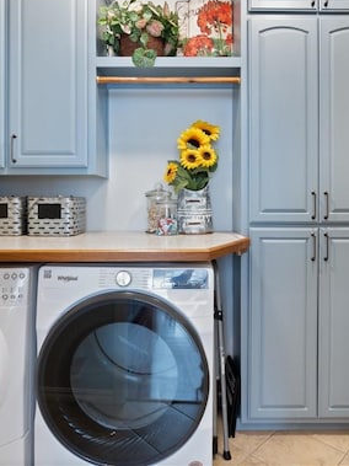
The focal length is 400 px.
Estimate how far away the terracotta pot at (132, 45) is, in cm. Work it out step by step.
Edges: (118, 45), (165, 48)
Actual span ≈ 25.1 cm
Apparent span = √((165 − 118)² + (48 − 45)²) = 47 px
Depth = focal length × actual span ÷ apparent span = 400 × 25.1 ÷ 47 = 213.6 cm
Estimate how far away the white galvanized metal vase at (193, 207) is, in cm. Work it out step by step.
Edges: (194, 190), (194, 234)
Actual span ≈ 23.6 cm
Apparent span = 234 − 190 = 44 px
Depth = focal length × actual span ÷ apparent span = 400 × 23.6 ÷ 44 = 214.5 cm
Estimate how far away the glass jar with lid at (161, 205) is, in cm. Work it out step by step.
Edges: (160, 183), (162, 235)
Actual span ≈ 28.6 cm
Apparent span = √((162 − 160)² + (235 − 183)²) = 52 px
Depth = focal length × actual span ÷ apparent span = 400 × 28.6 ÷ 52 = 220.0 cm
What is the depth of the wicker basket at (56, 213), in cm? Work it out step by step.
Edges: (27, 215), (86, 215)
Actual span ≈ 31.4 cm
Apparent span = 86 − 27 = 59 px
Depth = focal length × actual span ÷ apparent span = 400 × 31.4 ÷ 59 = 212.9 cm
